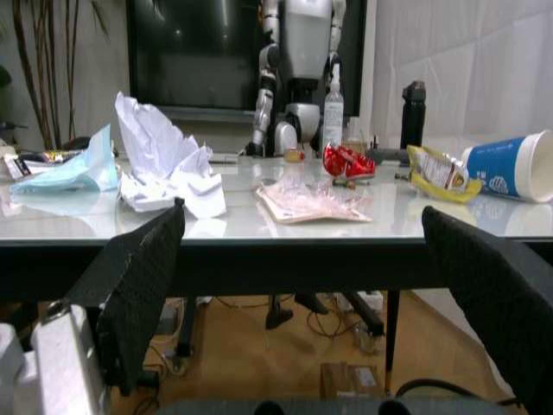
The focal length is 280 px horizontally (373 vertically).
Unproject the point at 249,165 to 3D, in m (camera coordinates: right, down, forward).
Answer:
(-0.068, -0.085, 0.724)

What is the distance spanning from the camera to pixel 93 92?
239.2cm

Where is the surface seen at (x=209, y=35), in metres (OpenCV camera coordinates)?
(-0.553, -1.092, 2.330)

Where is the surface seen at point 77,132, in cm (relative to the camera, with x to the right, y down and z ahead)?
(-173.9, -50.5, 241.9)

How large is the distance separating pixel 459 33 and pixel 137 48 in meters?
2.31

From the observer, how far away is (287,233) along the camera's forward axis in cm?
26.6

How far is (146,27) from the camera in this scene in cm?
225.6

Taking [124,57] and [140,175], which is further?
[124,57]

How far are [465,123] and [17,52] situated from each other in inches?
129.41

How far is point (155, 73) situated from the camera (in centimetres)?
232.5

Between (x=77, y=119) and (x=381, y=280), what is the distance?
2889mm

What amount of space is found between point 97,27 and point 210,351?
86.57 inches

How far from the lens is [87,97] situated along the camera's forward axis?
239.1cm

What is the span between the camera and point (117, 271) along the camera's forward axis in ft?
0.26

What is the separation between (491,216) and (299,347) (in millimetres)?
1316

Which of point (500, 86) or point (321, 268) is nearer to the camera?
point (321, 268)

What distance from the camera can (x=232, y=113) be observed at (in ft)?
8.01

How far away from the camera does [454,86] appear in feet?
5.34

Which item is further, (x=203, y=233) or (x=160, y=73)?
(x=160, y=73)

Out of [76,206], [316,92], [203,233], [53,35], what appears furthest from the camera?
[53,35]

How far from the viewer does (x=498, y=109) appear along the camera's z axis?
137.1 cm

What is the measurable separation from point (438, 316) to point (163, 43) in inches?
100.76

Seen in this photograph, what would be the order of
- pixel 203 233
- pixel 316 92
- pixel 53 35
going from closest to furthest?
pixel 203 233
pixel 316 92
pixel 53 35
